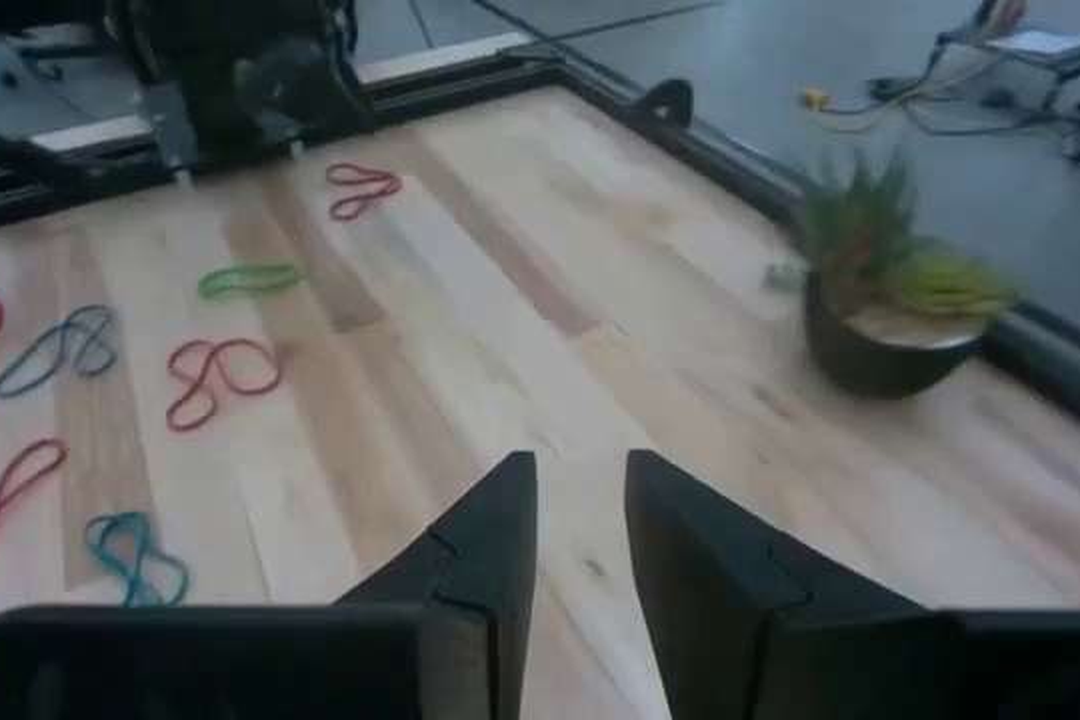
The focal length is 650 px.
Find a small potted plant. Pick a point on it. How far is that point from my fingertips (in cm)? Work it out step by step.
Where the fingertips would meet: pixel (584, 474), depth: about 10.9 cm
Small potted plant: pixel (907, 299), depth: about 35.2 cm
Forward = object depth - fingertip depth = 35.2 - 10.9 = 24.3 cm
Right of the fingertips: about 20.0 cm
Down from the fingertips: about -5.4 cm
Distance = sqrt(forward^2 + right^2 + down^2) = sqrt(24.3^2 + 20.0^2 + (-5.4)^2) = 31.9 cm
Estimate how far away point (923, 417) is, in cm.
38.7
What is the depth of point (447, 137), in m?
0.663
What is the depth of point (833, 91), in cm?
273.8
